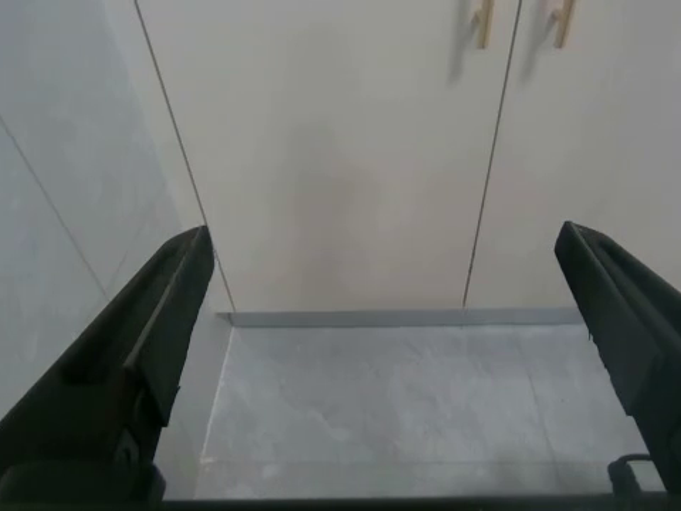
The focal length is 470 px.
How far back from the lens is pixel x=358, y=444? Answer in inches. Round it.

Approximately 29in

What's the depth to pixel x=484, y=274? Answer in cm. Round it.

Approximately 73cm

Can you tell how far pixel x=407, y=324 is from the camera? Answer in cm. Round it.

Approximately 89cm

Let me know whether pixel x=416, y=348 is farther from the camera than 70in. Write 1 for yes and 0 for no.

0

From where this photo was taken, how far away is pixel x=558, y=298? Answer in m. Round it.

Approximately 0.77m

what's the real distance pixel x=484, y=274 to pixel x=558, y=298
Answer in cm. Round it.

Approximately 15cm

